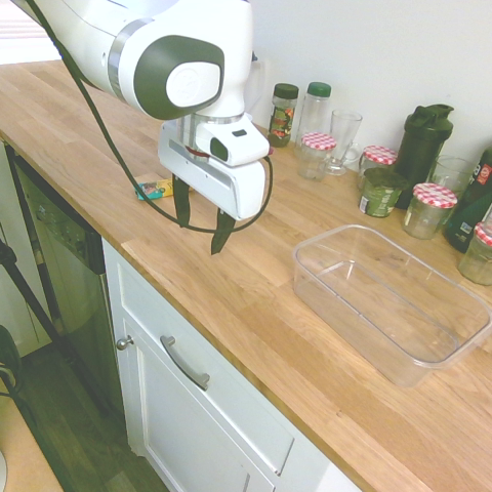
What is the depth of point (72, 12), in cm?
41.7
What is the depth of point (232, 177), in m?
0.520
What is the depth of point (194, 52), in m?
0.399
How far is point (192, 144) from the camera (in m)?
0.520
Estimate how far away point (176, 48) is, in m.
0.390
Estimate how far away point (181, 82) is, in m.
0.407
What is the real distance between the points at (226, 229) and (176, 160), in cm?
12.6
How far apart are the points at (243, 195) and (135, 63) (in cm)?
19.7
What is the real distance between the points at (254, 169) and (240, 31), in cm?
15.7
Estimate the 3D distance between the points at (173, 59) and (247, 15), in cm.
12.0
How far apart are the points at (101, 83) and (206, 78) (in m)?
0.121
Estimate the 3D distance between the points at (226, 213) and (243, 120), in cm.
12.7
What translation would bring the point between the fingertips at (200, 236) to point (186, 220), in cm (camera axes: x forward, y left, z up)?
1.6, 2.5, 2.6
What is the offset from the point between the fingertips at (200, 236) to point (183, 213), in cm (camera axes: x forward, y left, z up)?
0.4, 2.7, 3.7
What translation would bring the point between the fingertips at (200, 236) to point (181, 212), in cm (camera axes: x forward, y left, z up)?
-0.1, 3.0, 3.8
